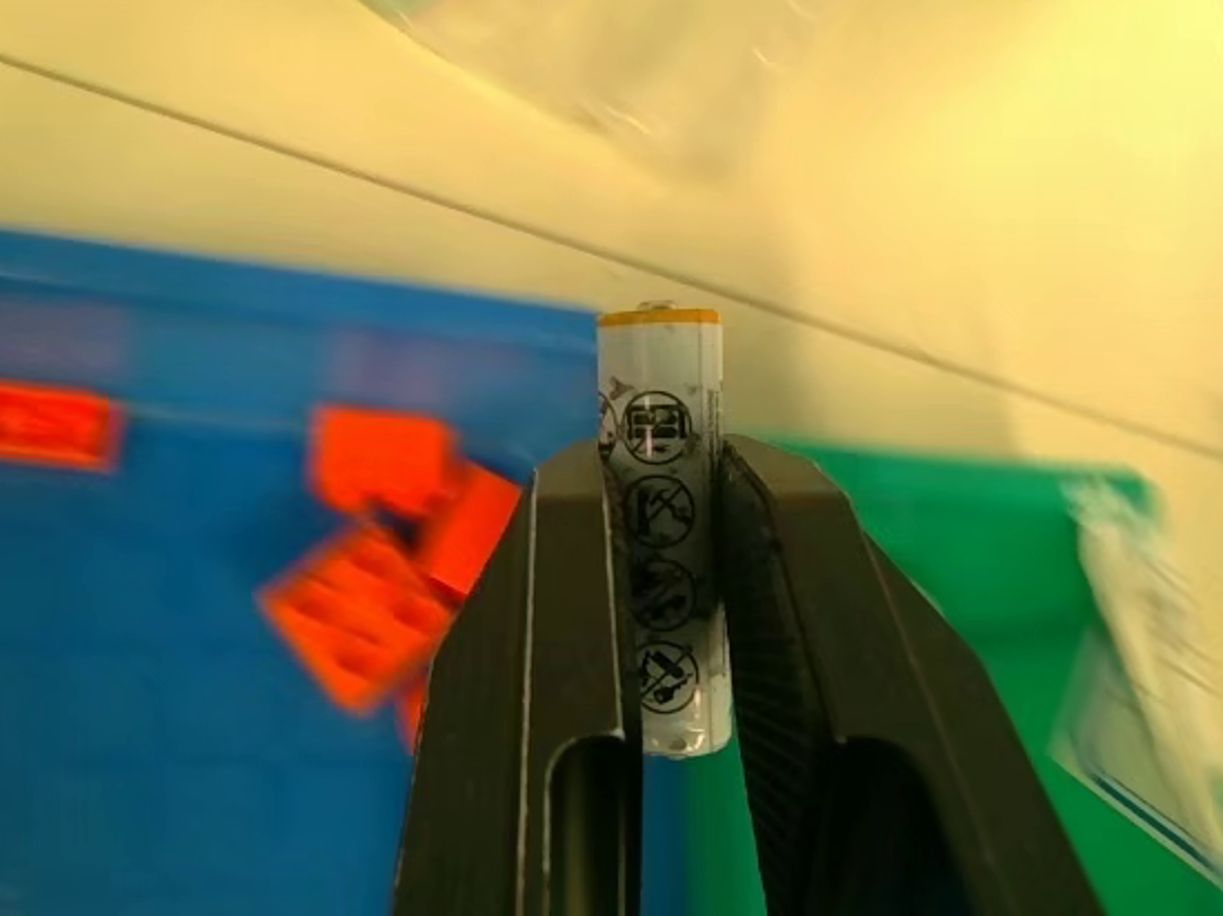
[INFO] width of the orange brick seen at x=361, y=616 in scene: 3.3 centimeters
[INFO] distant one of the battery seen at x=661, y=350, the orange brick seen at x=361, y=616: The orange brick
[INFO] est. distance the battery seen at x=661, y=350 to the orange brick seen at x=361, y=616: 14.2 centimeters
